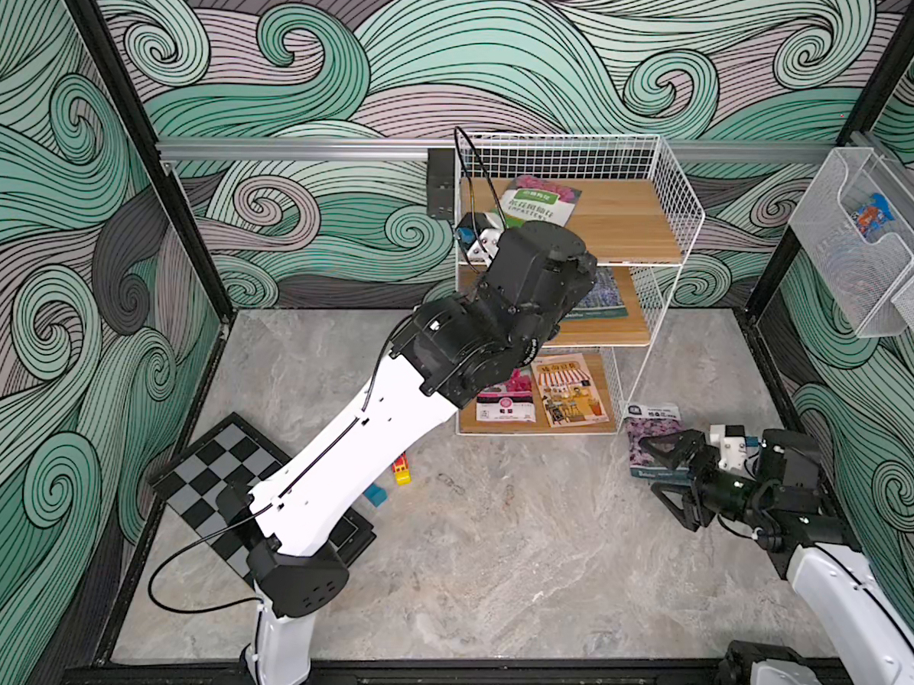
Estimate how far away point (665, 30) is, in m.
0.842
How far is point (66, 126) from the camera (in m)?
0.790
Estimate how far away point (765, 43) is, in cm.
86.3
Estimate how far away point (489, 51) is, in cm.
86.4
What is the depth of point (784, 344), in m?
1.178
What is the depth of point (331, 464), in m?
0.443
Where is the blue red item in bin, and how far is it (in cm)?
(873, 215), 84.4 cm
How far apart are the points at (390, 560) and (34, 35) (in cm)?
88.5
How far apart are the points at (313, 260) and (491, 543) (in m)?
0.678
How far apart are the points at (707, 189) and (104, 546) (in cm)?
120.6
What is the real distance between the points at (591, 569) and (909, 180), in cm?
75.9
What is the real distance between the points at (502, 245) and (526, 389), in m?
0.657
